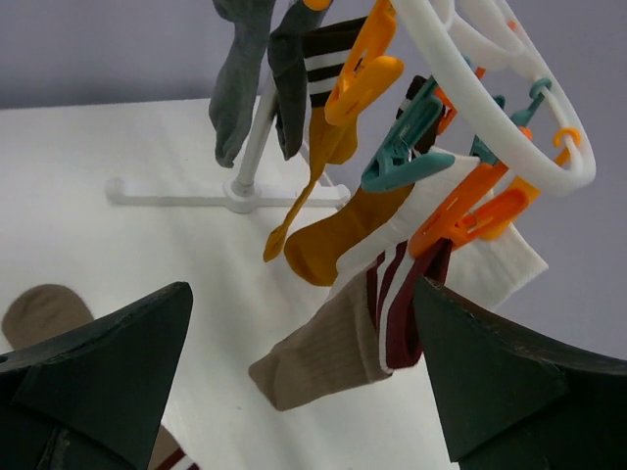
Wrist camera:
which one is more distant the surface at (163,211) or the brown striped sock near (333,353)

the surface at (163,211)

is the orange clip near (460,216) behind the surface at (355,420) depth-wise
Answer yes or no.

no

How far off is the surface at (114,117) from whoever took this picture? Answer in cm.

approx. 62.6 centimeters

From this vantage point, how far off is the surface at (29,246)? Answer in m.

approx. 0.462 meters

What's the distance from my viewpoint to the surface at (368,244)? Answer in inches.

approx. 12.4 inches

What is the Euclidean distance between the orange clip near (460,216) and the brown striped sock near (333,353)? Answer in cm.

approx. 11.7 centimeters

